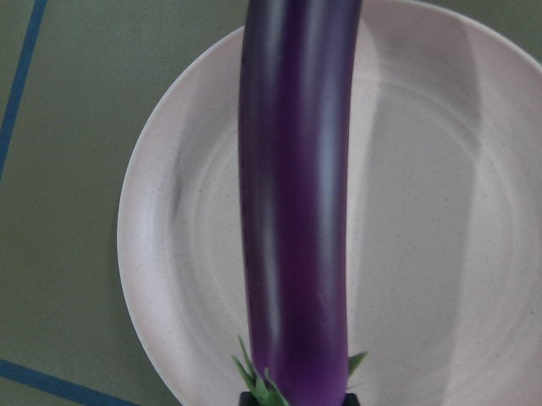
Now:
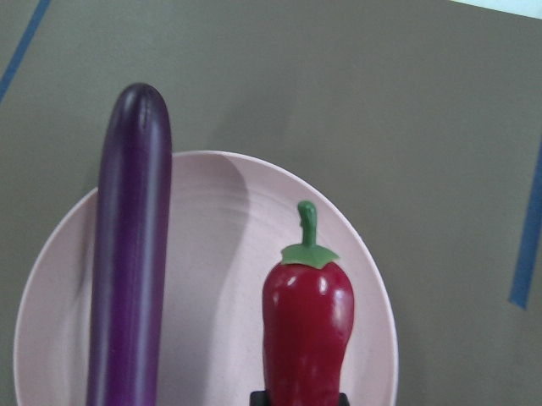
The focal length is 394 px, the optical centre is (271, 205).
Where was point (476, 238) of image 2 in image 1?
out of view
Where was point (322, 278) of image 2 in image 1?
out of view
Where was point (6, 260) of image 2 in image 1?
[91, 192]
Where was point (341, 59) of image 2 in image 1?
out of view
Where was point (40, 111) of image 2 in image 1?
[94, 18]
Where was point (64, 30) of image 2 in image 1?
out of view
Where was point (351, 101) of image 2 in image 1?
out of view
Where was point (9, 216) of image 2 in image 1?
[84, 143]
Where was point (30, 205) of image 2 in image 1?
[106, 125]
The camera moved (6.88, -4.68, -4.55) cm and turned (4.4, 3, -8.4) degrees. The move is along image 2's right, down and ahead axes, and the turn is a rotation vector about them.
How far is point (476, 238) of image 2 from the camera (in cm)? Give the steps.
Match in image 1: out of view, so can't triangulate
Depth by eye ≈ 24.5 cm
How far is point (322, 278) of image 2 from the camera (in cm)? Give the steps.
Match in image 1: out of view, so can't triangulate
Depth by eye ≈ 14.2 cm
